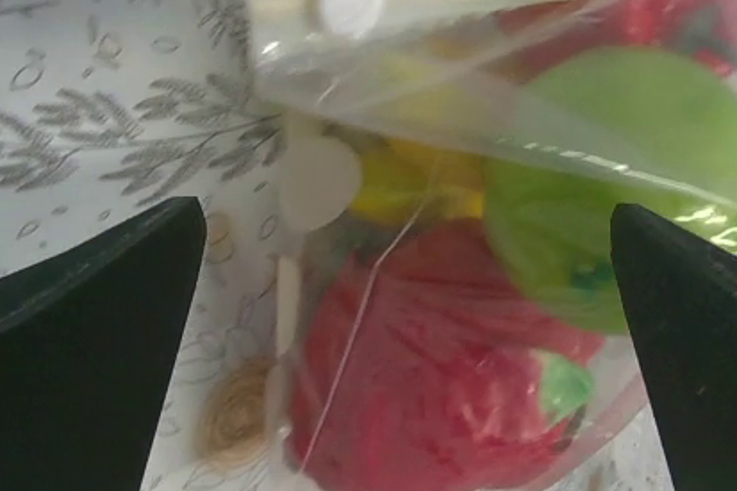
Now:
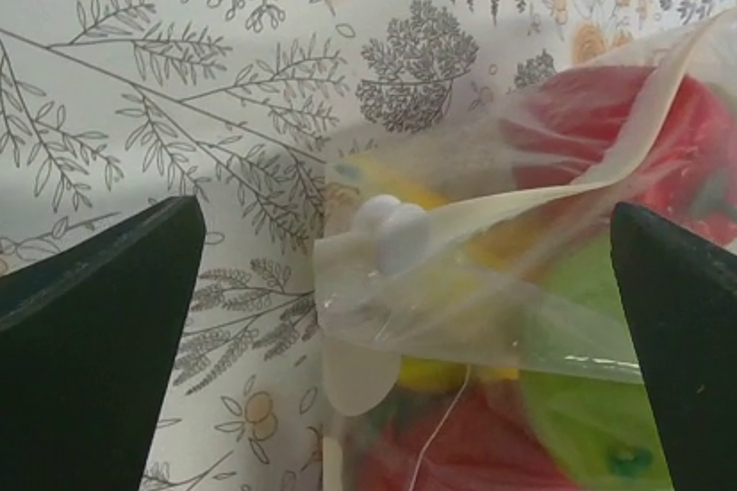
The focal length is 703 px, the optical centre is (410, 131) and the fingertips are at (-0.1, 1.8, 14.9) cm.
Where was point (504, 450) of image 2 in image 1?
[463, 268]
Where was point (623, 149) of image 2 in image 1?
out of view
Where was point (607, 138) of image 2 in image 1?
out of view
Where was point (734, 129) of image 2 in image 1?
out of view
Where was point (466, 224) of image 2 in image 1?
[432, 10]
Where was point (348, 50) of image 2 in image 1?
out of view
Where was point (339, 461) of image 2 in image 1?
[296, 279]
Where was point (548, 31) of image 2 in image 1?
out of view
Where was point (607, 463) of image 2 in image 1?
[567, 276]
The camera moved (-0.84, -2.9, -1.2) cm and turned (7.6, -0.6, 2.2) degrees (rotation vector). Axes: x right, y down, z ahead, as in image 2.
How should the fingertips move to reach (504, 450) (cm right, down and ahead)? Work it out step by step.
Match in image 1: (463, 268)
Lens distortion: small
Corrected for the turn = (463, 268) rotated by (-7.6, 0.6, -2.2) degrees = (480, 366)
Shift in y = 366 - 450 = -84 px
Pixels from centre = 366 - 131 = 235 px
Depth = (focal length * move down - pixels from centre * move ahead) / shift = (703 * (-2.9) - 235 * (-1.2)) / (-84) = (-2038.7 - (-282)) / (-84) = -1756.7 / (-84) = 20.9 cm
Right of the camera = (x - centre x) * depth / focal length = (504 - 410) * 20.9 / 703 = 2.8 cm
Down from the camera = (y - centre y) * depth / focal length = (450 - 131) * 20.9 / 703 = 9.5 cm
From the fingertips = (right, down, depth) - fingertips = (2.8, 9.5, 20.9) - (-0.1, 1.8, 14.9) = (2.9, 7.7, 6.0) cm
Between the fingers? no
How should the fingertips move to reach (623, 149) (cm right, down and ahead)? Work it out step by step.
Match in image 1: out of view, so can't triangulate
Estimated depth: about 22.2 cm
Right of the camera = (x - centre x) * depth / focal length = (623 - 410) * 22.2 / 703 = 6.7 cm
Down from the camera = (y - centre y) * depth / focal length = (149 - 131) * 22.2 / 703 = 0.6 cm
From the fingertips = (right, down, depth) - fingertips = (6.7, 0.6, 22.2) - (-0.1, 1.8, 14.9) = (6.8, -1.2, 7.3) cm
Between the fingers? no
